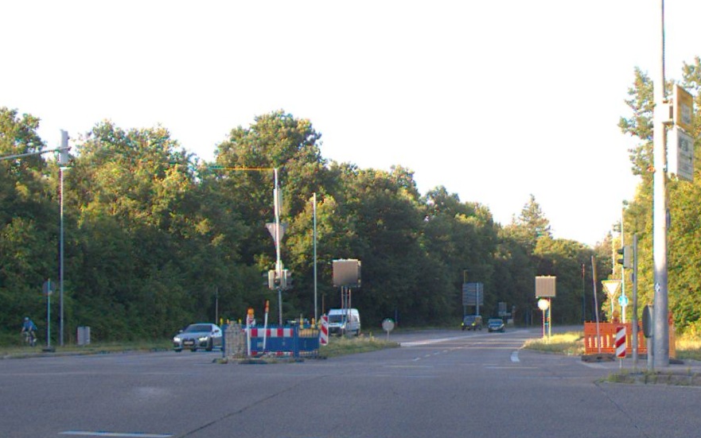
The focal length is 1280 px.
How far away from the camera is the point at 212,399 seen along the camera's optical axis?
20870 millimetres

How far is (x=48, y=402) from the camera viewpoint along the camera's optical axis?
20623mm

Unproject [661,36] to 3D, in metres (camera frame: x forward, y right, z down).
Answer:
(33.89, 8.27, -4.64)

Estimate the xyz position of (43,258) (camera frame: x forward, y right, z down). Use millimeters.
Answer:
(81851, -18967, 2424)

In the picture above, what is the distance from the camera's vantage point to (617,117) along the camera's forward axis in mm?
78929

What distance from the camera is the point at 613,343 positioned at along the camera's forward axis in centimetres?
3246

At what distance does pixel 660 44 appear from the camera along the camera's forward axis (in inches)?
1333

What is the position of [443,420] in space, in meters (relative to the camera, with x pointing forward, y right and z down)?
(16.32, 1.19, 2.45)

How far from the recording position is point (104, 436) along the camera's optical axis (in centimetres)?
1523

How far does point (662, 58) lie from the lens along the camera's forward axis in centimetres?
3382

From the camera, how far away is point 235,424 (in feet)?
53.6

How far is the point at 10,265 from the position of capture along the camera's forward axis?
80189 millimetres
